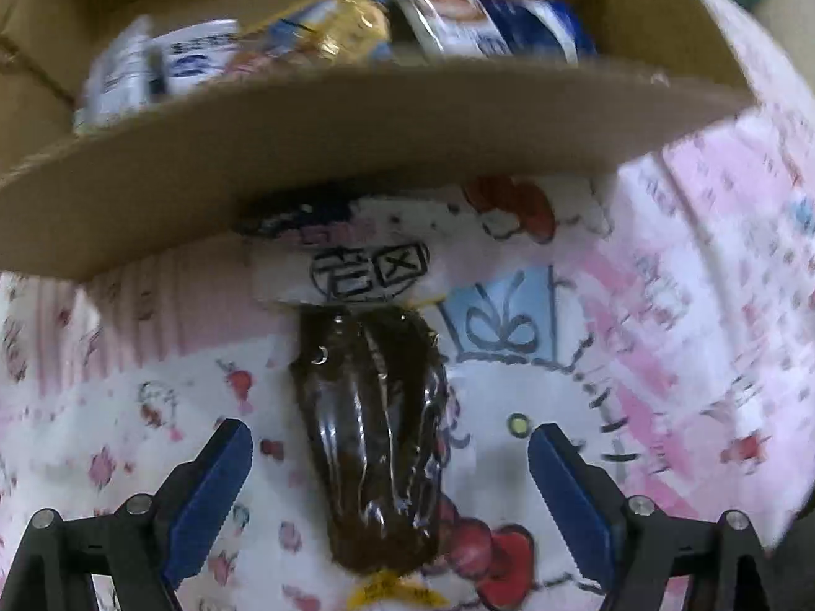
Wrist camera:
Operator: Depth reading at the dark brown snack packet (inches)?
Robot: The dark brown snack packet sits about 4.7 inches away.
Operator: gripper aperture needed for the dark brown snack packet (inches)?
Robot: roughly 1.5 inches
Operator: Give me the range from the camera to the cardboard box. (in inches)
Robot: Its depth is about 3.3 inches.
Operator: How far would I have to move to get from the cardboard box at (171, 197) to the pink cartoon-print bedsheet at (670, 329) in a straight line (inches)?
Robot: 7.8 inches or so.
